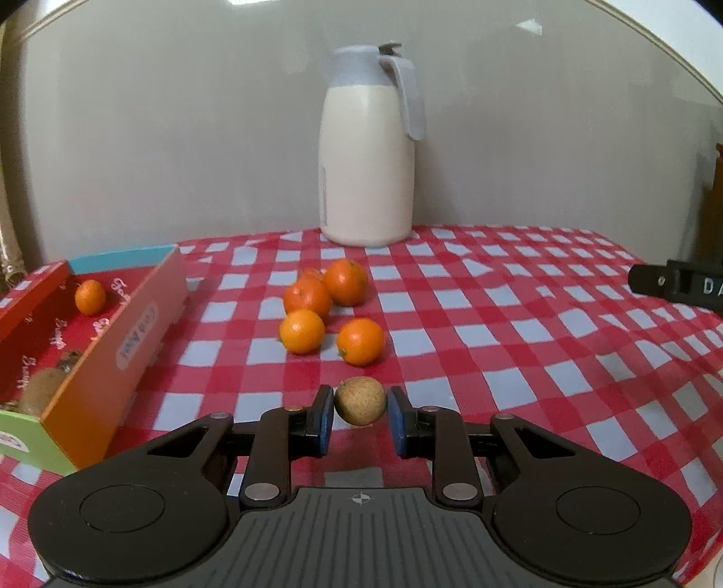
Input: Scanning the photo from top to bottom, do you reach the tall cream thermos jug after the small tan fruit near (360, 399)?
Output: No.
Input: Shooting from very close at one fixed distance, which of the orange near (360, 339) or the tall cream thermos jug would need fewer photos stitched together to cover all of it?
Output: The orange.
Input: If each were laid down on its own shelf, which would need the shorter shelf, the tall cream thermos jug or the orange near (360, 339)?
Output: The orange.
